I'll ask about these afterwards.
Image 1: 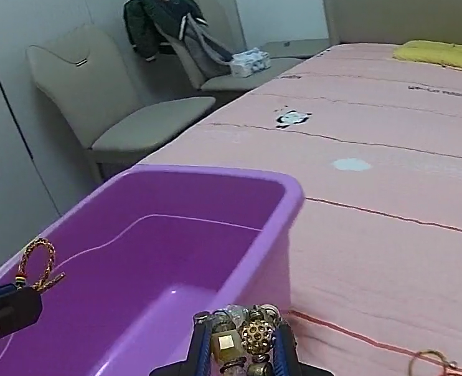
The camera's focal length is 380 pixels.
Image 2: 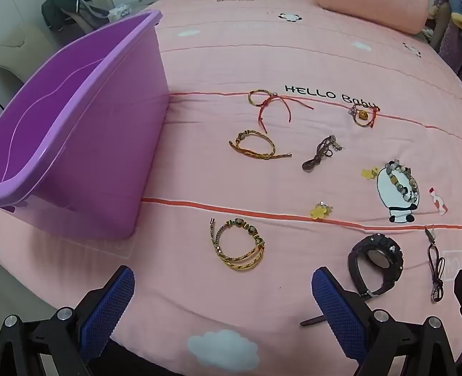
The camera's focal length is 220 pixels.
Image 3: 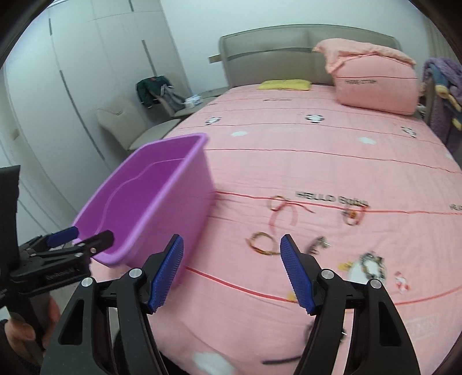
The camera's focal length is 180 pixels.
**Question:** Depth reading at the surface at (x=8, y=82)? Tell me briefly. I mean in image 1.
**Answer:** About 129cm.

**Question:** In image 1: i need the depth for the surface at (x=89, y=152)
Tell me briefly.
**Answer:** It's roughly 141cm from the lens.

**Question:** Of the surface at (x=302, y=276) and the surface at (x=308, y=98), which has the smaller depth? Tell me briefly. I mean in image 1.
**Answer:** The surface at (x=302, y=276) is closer to the camera.

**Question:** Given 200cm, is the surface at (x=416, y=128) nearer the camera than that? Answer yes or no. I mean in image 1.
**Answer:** Yes

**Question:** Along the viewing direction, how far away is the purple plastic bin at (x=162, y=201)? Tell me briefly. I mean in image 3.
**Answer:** Depth: 25cm.

